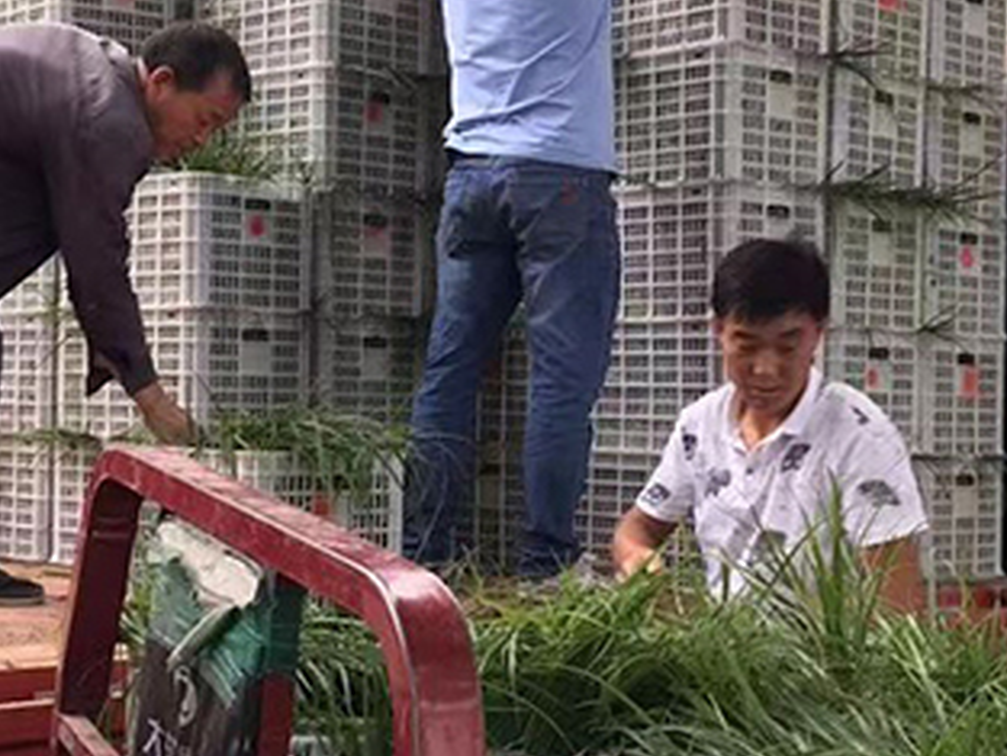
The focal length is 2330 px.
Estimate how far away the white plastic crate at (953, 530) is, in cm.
682.4
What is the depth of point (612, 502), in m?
6.461
